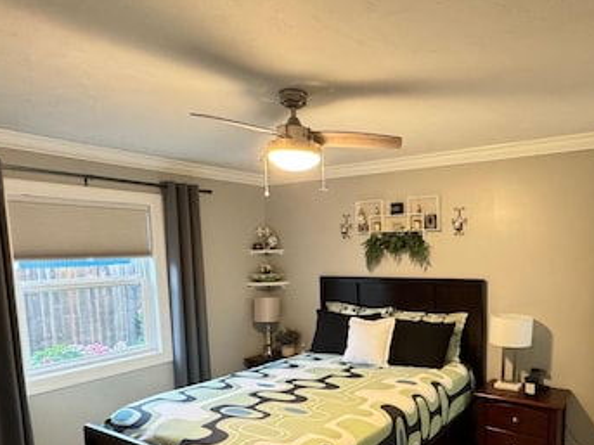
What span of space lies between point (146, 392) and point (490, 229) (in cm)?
303

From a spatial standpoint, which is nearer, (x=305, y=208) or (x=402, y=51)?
(x=402, y=51)

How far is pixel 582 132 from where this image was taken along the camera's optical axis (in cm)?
289

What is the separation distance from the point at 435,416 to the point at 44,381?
2617mm

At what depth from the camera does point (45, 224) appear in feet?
11.8

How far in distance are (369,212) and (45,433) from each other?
9.43ft

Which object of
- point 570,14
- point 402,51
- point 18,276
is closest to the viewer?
point 570,14

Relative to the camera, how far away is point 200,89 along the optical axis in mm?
2443

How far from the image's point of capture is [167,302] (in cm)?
411

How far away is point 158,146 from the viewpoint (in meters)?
3.70

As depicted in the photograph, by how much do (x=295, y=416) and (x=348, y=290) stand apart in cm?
191

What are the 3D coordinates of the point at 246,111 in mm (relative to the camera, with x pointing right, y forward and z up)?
(-230, 2756, 571)

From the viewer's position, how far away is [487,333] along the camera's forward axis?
131 inches

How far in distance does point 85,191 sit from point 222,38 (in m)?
2.25

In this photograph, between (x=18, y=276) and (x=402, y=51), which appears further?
(x=18, y=276)

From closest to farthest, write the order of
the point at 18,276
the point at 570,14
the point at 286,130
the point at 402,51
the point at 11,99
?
1. the point at 570,14
2. the point at 402,51
3. the point at 286,130
4. the point at 11,99
5. the point at 18,276

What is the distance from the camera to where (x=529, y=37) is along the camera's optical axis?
5.55ft

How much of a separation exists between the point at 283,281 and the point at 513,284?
2.27 m

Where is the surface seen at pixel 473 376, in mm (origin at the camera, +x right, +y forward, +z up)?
(1372, 3282, -1194)

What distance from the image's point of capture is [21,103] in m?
2.82

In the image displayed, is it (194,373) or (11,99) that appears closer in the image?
(11,99)

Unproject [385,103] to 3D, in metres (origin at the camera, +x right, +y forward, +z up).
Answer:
(0.49, 2.51, 0.61)

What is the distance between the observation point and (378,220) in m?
4.04
